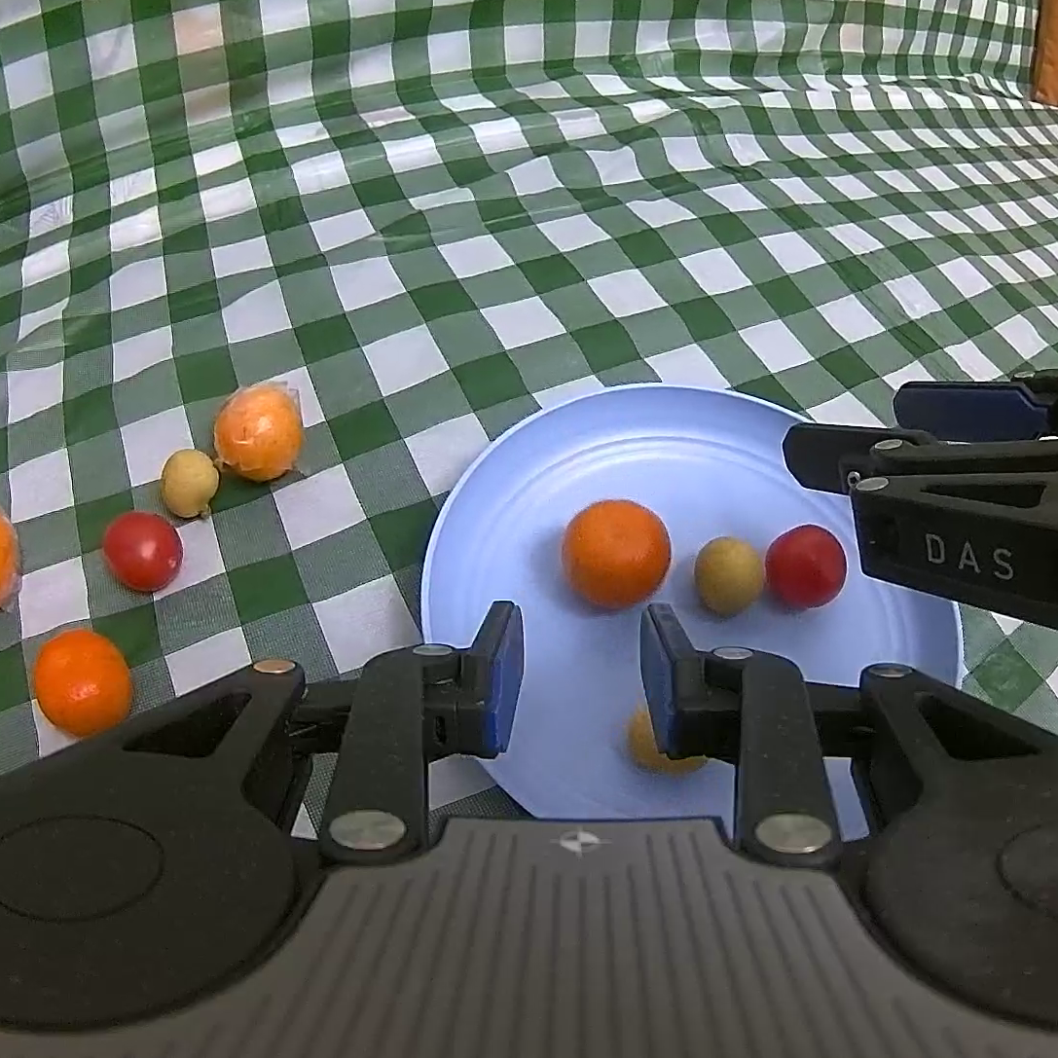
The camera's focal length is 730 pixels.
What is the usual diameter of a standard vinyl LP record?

About 30 cm (12 inches)

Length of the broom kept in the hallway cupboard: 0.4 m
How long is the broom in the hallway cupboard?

The broom is 0.4 m long.

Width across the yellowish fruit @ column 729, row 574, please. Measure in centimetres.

2.7 cm

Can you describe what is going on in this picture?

A black two-fingered gripper reaches over a pale blue plate holding several small round fruits. More orange, red and yellowish fruits lie to the left on a green and white checked cloth. Part of another black gripper comes in from the right.

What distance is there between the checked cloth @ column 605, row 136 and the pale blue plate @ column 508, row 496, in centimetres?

31.3 cm

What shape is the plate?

The plate is round.

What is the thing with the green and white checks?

It is a checked tablecloth.

